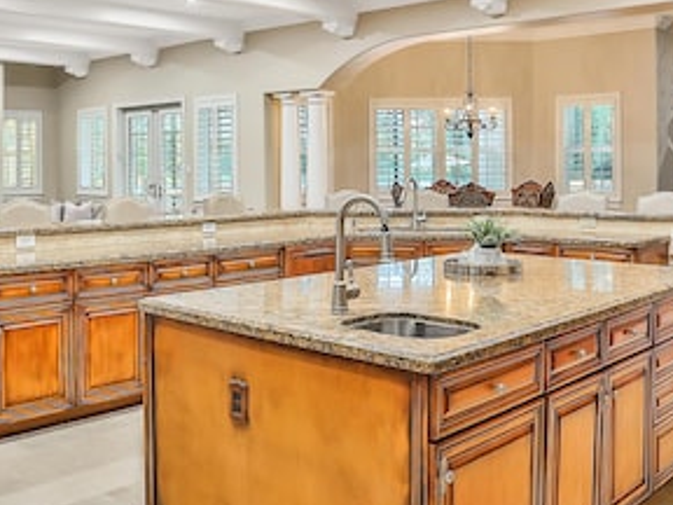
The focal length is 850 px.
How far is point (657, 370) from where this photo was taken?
3.60 metres

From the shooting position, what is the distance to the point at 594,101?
12596 millimetres

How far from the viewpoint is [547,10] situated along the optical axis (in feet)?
24.8

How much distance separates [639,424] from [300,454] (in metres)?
1.53

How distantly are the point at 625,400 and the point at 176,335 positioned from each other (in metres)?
1.66

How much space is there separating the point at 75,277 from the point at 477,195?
24.7ft

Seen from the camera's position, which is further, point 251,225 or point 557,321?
point 251,225

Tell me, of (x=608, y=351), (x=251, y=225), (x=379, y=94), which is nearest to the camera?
(x=608, y=351)

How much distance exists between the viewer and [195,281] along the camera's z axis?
16.5 feet

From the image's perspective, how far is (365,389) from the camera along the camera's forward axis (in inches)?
95.4

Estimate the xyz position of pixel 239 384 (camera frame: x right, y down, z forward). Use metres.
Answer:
(-0.32, 0.42, 2.75)

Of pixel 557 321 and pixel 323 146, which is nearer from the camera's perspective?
pixel 557 321

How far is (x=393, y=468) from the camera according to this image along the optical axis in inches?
93.5

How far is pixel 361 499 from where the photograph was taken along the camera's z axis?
2460mm

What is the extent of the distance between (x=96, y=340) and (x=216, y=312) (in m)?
1.92

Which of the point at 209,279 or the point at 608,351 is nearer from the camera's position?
the point at 608,351

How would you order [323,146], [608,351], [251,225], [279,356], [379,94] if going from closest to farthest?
[279,356], [608,351], [251,225], [323,146], [379,94]

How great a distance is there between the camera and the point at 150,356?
3048 mm

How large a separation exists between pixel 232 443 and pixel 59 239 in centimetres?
243

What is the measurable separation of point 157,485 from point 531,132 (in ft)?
35.9

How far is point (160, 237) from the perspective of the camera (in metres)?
5.34

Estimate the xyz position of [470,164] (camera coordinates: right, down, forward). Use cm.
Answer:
(196, -134, 1302)

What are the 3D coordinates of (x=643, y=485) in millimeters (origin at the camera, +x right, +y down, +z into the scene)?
(1159, 878, 3584)
